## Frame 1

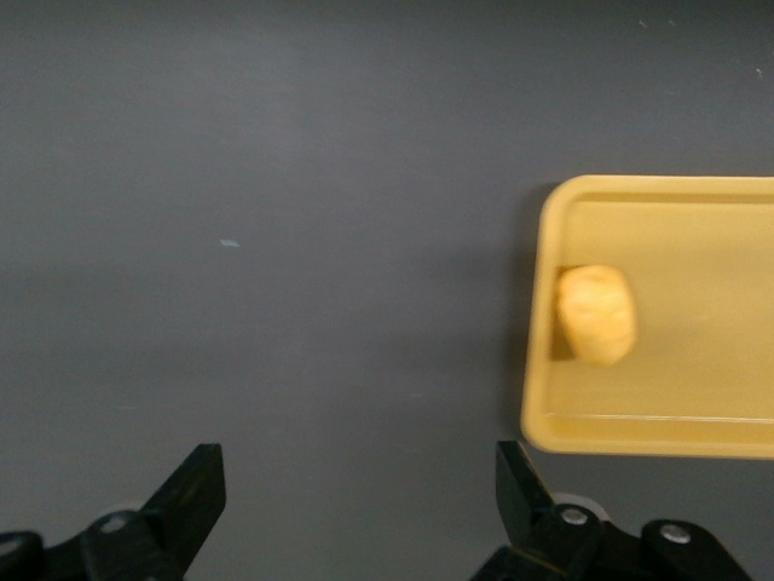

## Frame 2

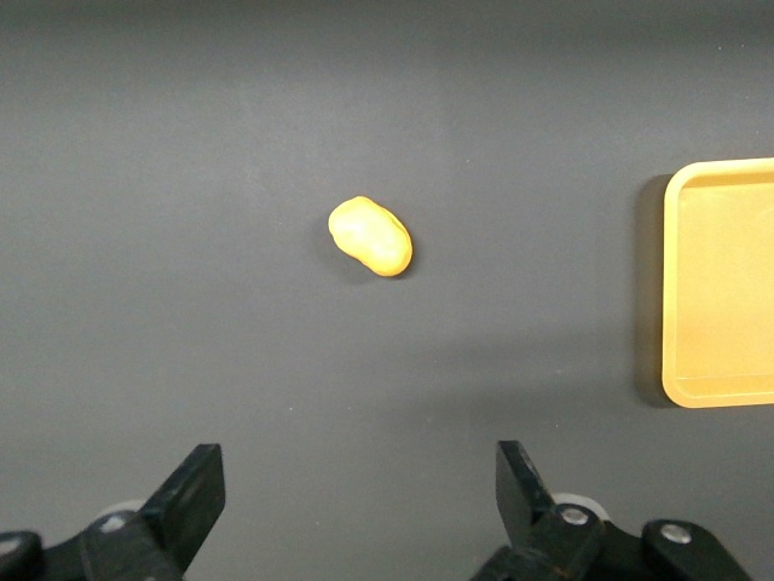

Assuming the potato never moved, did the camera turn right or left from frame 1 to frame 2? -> right
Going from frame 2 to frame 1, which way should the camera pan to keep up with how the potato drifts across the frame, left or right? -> right
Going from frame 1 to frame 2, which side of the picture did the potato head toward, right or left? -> left
